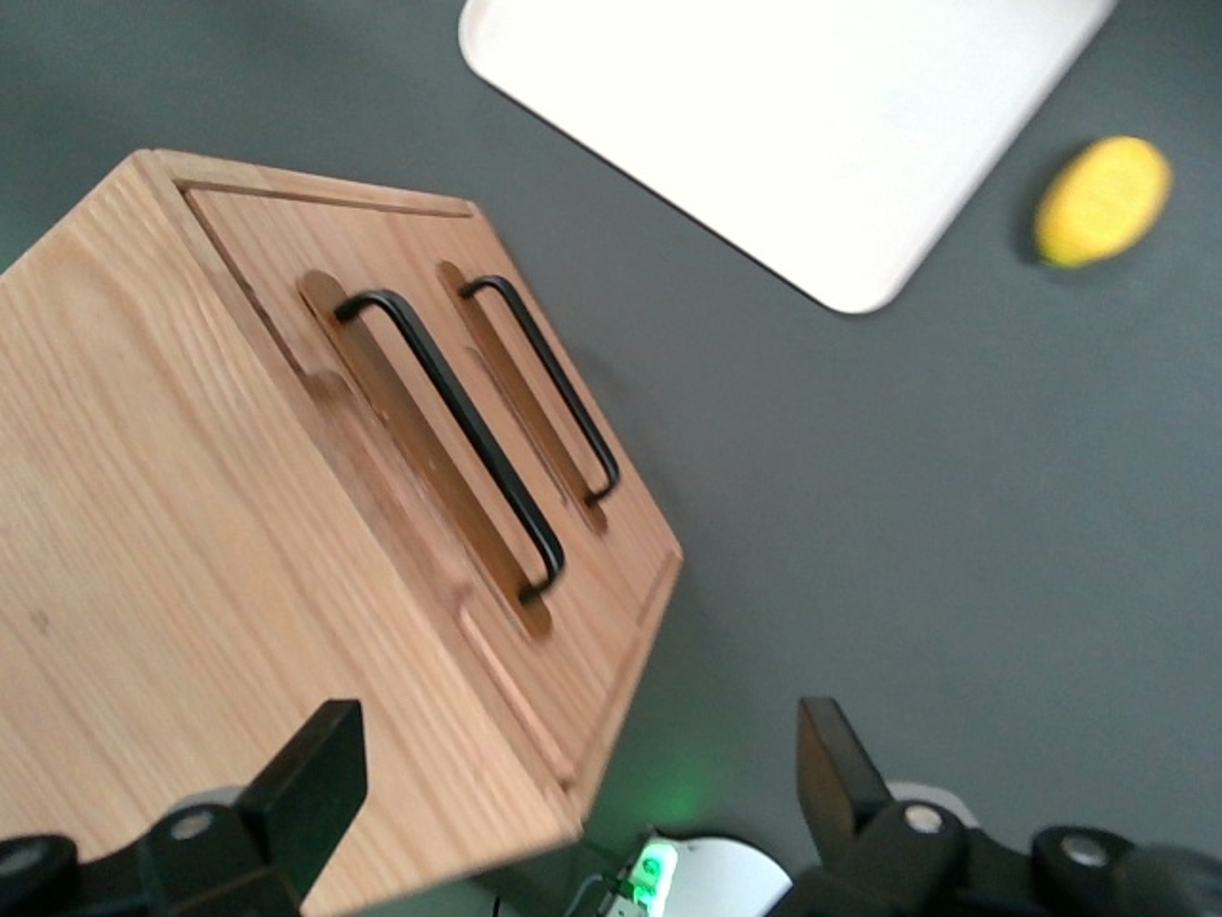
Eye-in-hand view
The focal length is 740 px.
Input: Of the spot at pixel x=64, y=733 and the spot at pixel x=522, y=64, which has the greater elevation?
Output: spot at pixel x=64, y=733
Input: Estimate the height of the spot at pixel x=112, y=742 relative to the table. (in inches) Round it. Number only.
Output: 14
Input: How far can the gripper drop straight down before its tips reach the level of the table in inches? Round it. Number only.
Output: 18
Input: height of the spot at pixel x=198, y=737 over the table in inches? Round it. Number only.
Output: 14
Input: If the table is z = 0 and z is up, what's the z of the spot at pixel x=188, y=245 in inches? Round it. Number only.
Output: 13
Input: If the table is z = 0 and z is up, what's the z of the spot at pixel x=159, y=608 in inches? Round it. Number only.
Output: 13
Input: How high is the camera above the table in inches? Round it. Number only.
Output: 23
